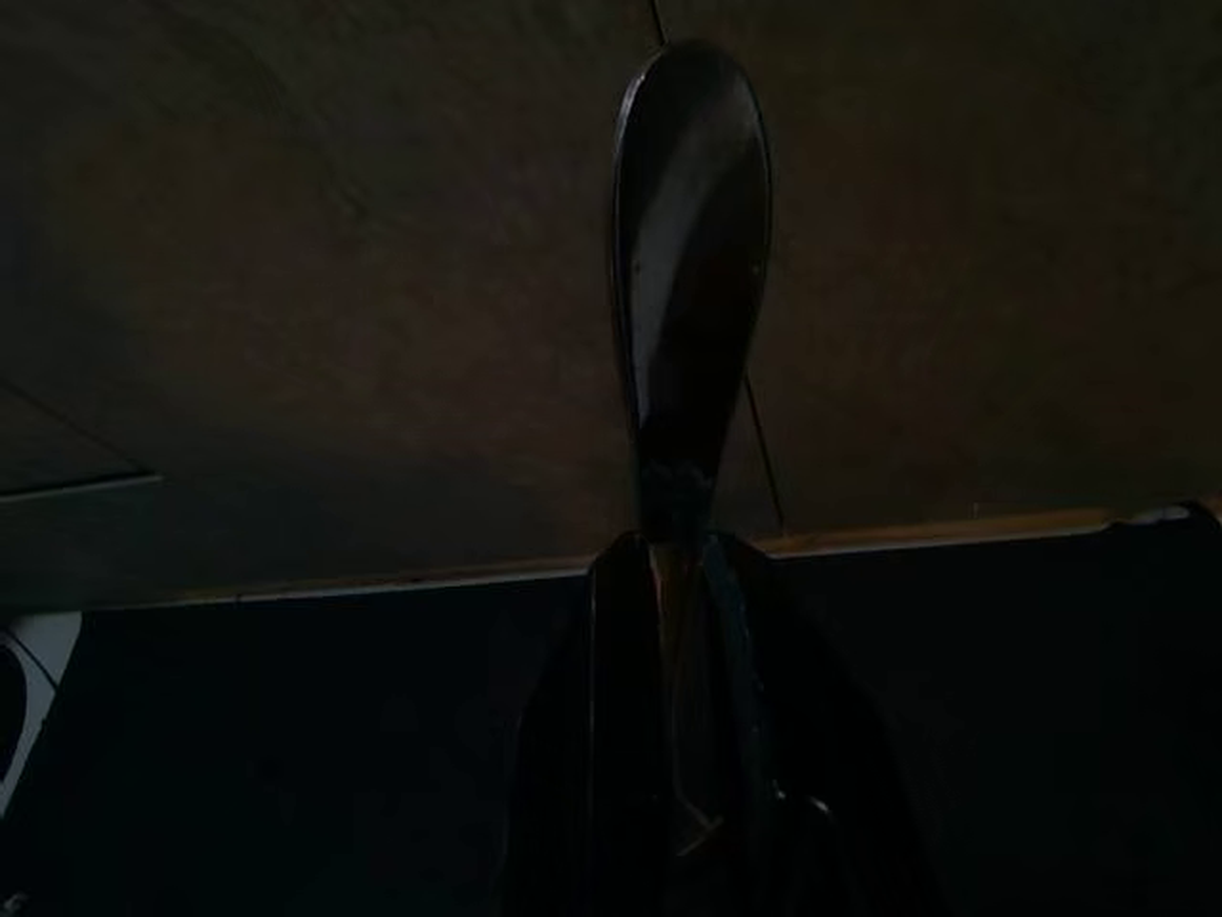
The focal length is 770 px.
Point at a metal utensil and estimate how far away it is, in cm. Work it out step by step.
Location: (682, 325)
Endpoints: (678, 542), (699, 42)
Span in pixels = √((699 − 678)² + (542 − 42)²) = 500 px
Actual span ≈ 6.5 cm
Depth = focal length × actual span ÷ span in pixels = 770 × 6.5 ÷ 500 = 10.0 cm
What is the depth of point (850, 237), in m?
0.391
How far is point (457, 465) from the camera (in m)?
0.611
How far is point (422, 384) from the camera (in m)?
0.520
